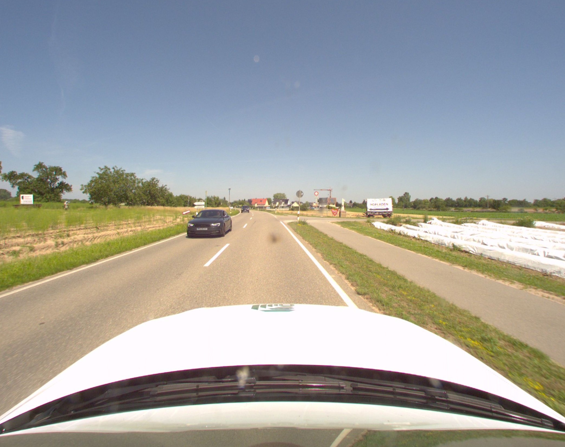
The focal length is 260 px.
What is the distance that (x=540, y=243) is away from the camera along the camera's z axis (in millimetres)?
13974

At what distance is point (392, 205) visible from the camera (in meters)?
39.2

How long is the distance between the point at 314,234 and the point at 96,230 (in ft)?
44.7

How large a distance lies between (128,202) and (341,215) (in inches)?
1603

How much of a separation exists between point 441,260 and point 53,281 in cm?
1077

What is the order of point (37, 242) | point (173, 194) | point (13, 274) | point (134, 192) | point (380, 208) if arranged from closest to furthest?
point (13, 274) → point (37, 242) → point (380, 208) → point (134, 192) → point (173, 194)

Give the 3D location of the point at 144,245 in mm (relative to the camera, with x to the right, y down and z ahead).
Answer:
(-5625, 869, 10487)

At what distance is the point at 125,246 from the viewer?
9.55 metres

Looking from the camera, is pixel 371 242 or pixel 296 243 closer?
pixel 296 243

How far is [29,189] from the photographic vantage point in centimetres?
6785

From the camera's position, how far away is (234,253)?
341 inches

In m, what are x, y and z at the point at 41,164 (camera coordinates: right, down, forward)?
(-69.11, -16.55, 71.01)

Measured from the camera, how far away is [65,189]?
75545 millimetres

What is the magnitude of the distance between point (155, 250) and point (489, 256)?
518 inches

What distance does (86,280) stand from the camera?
17.7 ft

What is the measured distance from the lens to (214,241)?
1145 cm

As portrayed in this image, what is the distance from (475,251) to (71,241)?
18.1 meters

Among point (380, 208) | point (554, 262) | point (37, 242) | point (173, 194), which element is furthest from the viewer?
point (173, 194)

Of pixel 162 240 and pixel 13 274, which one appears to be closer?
pixel 13 274

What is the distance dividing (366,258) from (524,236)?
590 inches

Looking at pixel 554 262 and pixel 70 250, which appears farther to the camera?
pixel 70 250

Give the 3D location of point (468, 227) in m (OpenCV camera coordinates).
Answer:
(14.73, 0.27, 21.91)

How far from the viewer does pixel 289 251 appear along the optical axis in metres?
8.84
